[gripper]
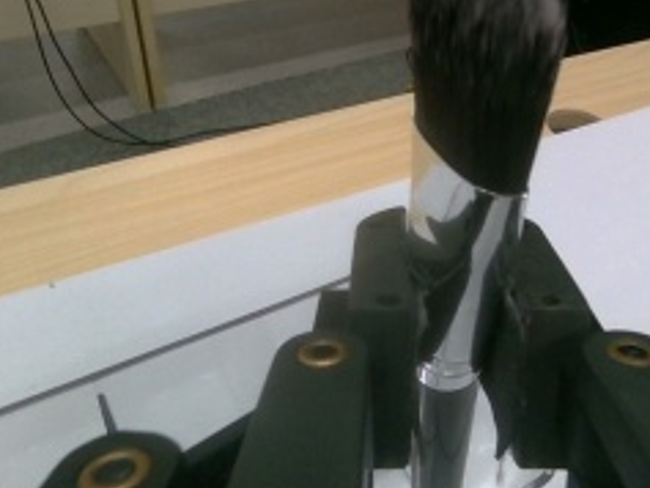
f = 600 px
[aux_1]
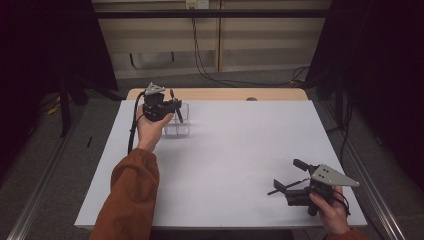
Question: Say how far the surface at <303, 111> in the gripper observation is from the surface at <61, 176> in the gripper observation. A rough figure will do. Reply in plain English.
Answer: Best guess: 1258 mm.

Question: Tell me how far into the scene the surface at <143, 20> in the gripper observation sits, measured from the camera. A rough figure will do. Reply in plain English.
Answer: Roughly 1310 mm from the viewpoint.

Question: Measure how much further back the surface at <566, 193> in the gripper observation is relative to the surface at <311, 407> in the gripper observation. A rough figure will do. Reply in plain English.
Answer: The surface at <566, 193> in the gripper observation sits 268 mm further back.

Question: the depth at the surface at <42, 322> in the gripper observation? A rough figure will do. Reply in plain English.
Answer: That's 254 mm.

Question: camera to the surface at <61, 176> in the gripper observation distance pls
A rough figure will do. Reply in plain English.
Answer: I'd say 348 mm.

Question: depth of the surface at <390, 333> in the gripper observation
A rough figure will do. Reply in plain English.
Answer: I'd say 75 mm.

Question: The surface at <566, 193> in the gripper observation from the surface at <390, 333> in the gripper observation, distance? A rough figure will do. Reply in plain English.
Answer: Looks like 291 mm.

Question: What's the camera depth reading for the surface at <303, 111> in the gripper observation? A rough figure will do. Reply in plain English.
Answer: Its depth is about 1563 mm.

